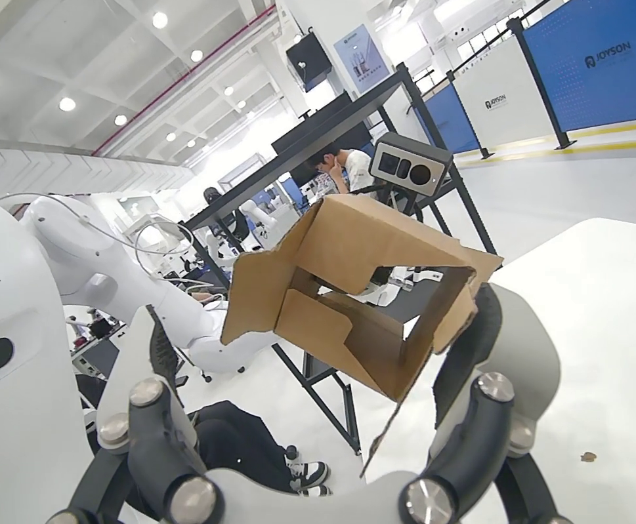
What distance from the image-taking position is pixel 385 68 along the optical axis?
3.301 meters

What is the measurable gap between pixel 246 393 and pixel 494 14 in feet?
21.762

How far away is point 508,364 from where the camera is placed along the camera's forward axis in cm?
7.8

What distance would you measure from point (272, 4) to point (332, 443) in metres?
5.457

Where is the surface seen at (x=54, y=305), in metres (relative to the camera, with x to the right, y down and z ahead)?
(-0.247, 0.041, 0.300)

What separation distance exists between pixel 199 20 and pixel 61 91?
6.440 ft

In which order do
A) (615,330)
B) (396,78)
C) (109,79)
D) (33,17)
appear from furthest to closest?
(109,79) > (33,17) > (396,78) > (615,330)

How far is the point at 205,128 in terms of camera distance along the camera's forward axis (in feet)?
17.747

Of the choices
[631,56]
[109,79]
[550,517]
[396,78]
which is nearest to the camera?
[550,517]

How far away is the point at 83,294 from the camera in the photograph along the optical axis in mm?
445

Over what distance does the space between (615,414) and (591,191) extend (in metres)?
1.528

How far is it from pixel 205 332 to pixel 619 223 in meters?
0.725

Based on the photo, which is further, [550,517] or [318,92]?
[318,92]

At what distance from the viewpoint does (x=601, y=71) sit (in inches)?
60.58

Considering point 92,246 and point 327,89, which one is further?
point 327,89

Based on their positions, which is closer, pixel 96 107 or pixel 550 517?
pixel 550 517

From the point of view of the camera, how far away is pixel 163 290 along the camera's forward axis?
0.497 metres

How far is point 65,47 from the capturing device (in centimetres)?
335.3

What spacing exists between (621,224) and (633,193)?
1.064 m

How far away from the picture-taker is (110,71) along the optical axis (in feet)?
13.347

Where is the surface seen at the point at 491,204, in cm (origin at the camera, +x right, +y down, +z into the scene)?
(107.7, -35.0, 191.9)

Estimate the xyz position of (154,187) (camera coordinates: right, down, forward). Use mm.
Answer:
(-2728, -1220, 5420)

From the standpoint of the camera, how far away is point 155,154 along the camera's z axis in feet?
17.775
